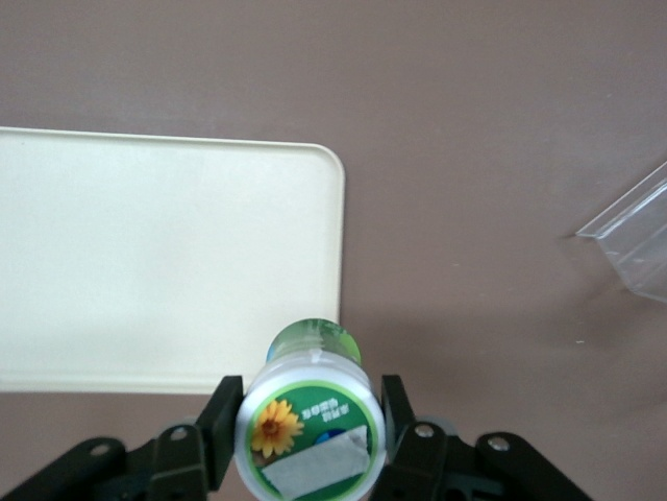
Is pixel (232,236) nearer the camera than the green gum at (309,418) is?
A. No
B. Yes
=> A
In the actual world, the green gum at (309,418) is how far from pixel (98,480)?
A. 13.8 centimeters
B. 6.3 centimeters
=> B
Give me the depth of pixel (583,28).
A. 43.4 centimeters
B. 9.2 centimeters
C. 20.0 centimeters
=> A
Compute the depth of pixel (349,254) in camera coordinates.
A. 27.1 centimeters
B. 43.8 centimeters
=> B
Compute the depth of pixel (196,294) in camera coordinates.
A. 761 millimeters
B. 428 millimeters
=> B
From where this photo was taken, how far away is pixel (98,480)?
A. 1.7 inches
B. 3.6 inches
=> B
